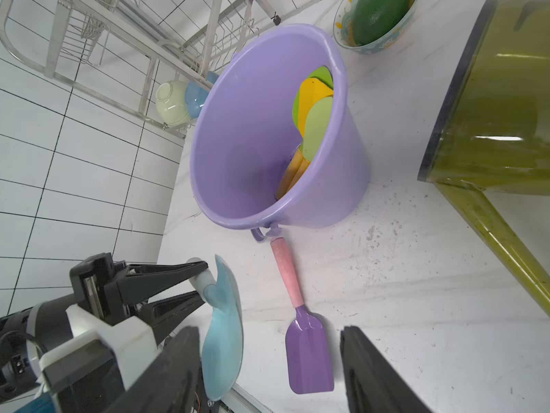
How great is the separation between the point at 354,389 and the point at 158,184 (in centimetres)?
73.7

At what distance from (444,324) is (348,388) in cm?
23.7

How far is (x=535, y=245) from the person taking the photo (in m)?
0.23

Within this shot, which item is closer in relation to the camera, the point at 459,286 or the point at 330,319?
the point at 459,286

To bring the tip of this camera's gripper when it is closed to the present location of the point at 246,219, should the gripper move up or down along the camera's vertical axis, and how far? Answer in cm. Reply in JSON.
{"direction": "up", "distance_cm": 3.9}

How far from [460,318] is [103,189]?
735 millimetres

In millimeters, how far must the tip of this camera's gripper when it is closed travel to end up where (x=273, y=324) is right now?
318

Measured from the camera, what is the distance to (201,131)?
0.31m

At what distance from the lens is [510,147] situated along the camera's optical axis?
0.19 metres

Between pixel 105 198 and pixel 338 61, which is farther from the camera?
pixel 105 198

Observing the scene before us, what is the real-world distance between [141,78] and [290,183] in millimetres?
571

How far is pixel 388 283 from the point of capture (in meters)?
0.30

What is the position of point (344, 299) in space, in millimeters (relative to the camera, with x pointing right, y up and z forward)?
(97, -122, 325)

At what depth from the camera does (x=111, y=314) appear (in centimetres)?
16.9

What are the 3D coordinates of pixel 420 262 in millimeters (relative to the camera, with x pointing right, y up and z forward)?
(175, -63, 282)

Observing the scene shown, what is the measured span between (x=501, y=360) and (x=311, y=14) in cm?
58.9

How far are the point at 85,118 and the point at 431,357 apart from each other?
77.5 cm

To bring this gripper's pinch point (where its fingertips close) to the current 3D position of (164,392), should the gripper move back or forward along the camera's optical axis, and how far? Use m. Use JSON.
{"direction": "back", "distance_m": 0.030}

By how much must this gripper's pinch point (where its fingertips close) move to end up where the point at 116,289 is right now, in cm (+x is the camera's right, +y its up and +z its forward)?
(-11.7, -0.7, 7.4)

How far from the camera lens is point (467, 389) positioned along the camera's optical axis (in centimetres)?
23.7

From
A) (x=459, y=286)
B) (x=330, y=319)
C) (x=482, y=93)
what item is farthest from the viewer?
(x=330, y=319)

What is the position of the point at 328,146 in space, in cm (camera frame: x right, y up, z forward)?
(4.2, 4.4, 18.3)

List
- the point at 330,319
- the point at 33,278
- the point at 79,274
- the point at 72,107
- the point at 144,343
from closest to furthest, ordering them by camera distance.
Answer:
the point at 144,343 → the point at 79,274 → the point at 330,319 → the point at 33,278 → the point at 72,107

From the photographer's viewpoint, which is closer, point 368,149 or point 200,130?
point 200,130

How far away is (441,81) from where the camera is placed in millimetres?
311

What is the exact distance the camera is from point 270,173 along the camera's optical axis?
15.90 inches

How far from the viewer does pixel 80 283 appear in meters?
0.17
